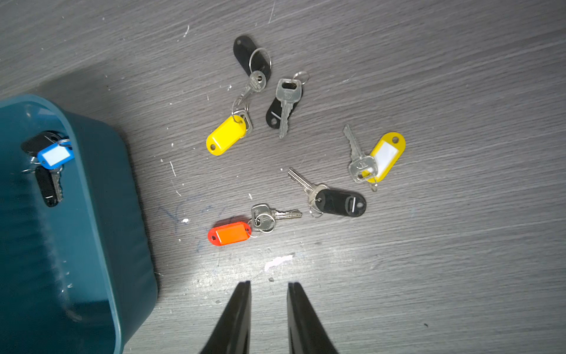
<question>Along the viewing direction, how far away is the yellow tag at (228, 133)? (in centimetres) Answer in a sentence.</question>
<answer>That's 20.4 cm.</answer>
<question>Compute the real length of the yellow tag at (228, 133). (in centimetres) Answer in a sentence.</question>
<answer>My estimate is 4.9 cm.</answer>
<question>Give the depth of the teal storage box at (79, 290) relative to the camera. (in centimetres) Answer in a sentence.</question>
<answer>It's 25.1 cm away.</answer>
